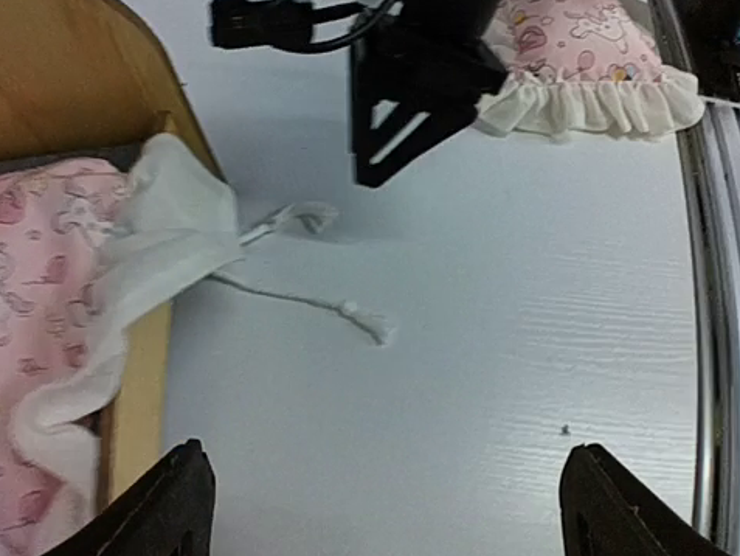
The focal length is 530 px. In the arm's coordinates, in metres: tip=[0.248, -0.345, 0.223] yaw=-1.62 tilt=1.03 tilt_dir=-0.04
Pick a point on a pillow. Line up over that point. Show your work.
Pillow: at (587, 69)
Where the gripper would land: (398, 507)
Error right in the picture ≈ 0.154 m
Error up in the picture ≈ 0.308 m
Picture right, in the arm's axes = (cos(yaw), sin(yaw)) = (cos(-1.62), sin(-1.62)) = (-0.049, -0.999)
Picture up, in the arm's axes = (-sin(yaw), cos(yaw)) = (0.999, -0.049)
Move = error right × picture right + error up × picture up = 0.154 × (-0.049, -0.999) + 0.308 × (0.999, -0.049) = (0.300, -0.169) m
New position = tip + move = (0.248, -0.345) + (0.300, -0.169) = (0.548, -0.514) m
Length of the move = √(0.300² + (-0.169)²) = 0.344 m
Lined up before moving (within 0.02 m)? 0.344 ≥ 0.02, so no
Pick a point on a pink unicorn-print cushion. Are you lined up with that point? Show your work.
Pink unicorn-print cushion: at (5, 247)
Where the gripper would land: (398, 507)
Error right in the picture ≈ -0.204 m
Error up in the picture ≈ 0.099 m
Picture right, in the arm's axes = (cos(yaw), sin(yaw)) = (cos(-1.62), sin(-1.62)) = (-0.049, -0.999)
Picture up, in the arm's axes = (-sin(yaw), cos(yaw)) = (0.999, -0.049)
Move = error right × picture right + error up × picture up = -0.204 × (-0.049, -0.999) + 0.099 × (0.999, -0.049) = (0.109, 0.199) m
New position = tip + move = (0.248, -0.345) + (0.109, 0.199) = (0.357, -0.146) m
Length of the move = √(0.109² + 0.199²) = 0.227 m
Lined up (within 0.02 m)? 0.227 ≥ 0.02, so no
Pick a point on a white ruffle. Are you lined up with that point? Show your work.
White ruffle: at (621, 107)
Where the gripper would land: (398, 507)
Error right in the picture ≈ 0.184 m
Error up in the picture ≈ 0.285 m
Picture right, in the arm's axes = (cos(yaw), sin(yaw)) = (cos(-1.62), sin(-1.62)) = (-0.049, -0.999)
Picture up, in the arm's axes = (-sin(yaw), cos(yaw)) = (0.999, -0.049)
Move = error right × picture right + error up × picture up = 0.184 × (-0.049, -0.999) + 0.285 × (0.999, -0.049) = (0.276, -0.198) m
New position = tip + move = (0.248, -0.345) + (0.276, -0.198) = (0.524, -0.543) m
Length of the move = √(0.276² + (-0.198)²) = 0.340 m
Lined up (within 0.02 m)? 0.340 ≥ 0.02, so no
